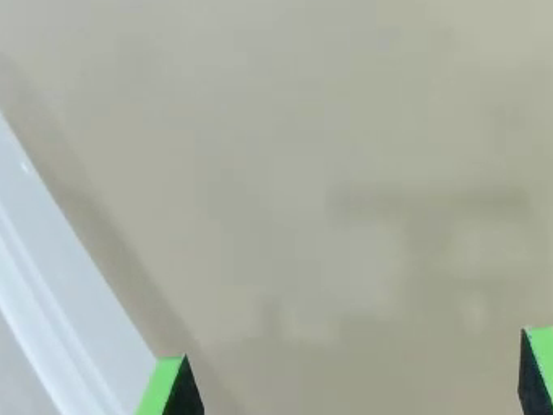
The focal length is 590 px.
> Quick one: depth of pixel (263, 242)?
Maybe 260mm.
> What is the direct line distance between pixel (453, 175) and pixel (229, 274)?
I'd say 107mm.
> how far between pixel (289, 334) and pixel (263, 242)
About 42mm.
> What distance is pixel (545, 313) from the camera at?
It's 227mm away.
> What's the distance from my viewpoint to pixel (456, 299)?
Roughly 237mm.
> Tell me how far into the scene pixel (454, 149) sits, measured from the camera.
Approximately 241mm.
